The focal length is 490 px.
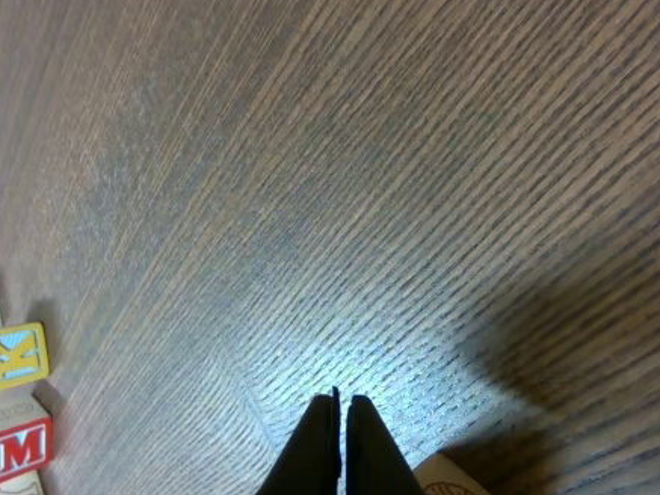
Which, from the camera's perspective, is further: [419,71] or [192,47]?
[192,47]

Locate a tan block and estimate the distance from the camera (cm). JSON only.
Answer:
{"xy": [462, 491], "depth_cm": 10.5}

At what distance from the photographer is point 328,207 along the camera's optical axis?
130 millimetres

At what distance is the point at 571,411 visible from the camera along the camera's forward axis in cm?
9.4

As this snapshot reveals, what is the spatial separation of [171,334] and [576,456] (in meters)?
0.14

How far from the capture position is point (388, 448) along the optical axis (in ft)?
0.23

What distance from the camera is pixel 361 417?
0.08 m

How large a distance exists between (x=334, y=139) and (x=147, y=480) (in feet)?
0.54

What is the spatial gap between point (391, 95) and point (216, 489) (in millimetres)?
145

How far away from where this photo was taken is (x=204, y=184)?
0.536 feet

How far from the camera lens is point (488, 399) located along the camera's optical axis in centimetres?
10.5

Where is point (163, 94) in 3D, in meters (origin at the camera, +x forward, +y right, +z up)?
(0.175, -0.059, 0.055)

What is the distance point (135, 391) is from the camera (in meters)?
0.20

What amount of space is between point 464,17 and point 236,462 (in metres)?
0.15

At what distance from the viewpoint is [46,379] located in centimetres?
26.7

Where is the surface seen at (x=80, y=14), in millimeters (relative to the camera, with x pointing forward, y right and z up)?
(211, -108, 101)
